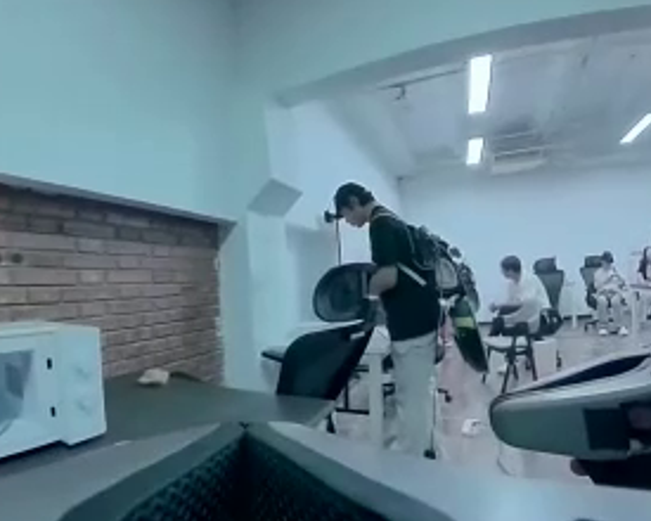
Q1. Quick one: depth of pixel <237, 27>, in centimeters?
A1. 189.0 cm

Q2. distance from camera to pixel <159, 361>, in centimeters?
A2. 135.7 cm

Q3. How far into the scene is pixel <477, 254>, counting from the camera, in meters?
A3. 4.911 m

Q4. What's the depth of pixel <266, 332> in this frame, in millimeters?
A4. 1831 mm

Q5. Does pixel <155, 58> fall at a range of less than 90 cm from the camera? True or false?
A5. False

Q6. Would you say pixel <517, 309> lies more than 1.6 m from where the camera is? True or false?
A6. True

